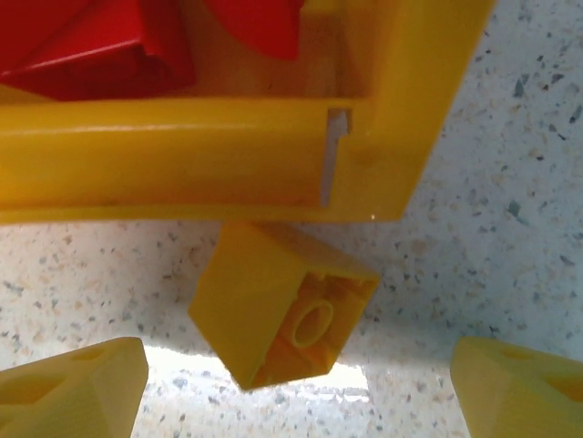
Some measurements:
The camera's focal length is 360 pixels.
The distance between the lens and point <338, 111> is 55 mm.
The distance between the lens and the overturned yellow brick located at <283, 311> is 74 mm.
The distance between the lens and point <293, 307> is 81 mm.
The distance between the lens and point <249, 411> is 111 mm.
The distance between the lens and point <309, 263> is 74 mm.
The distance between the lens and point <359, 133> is 52 mm.
